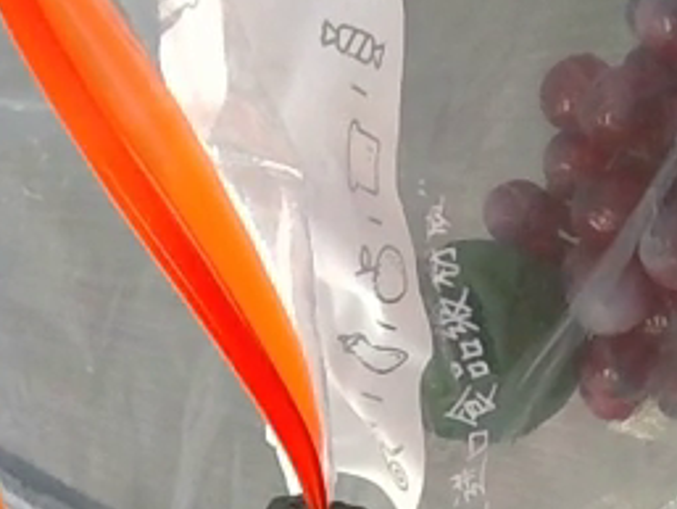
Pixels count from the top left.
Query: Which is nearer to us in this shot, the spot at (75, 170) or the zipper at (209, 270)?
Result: The zipper at (209, 270).
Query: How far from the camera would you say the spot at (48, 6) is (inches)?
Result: Approximately 4.8 in.
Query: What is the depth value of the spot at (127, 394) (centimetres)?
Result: Approximately 63.6 cm.
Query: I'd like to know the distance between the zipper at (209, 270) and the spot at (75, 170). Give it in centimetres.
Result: Approximately 52.7 cm.
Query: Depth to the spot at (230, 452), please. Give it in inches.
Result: Approximately 21.9 in.
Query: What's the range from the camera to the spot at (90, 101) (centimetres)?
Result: Approximately 12.2 cm.
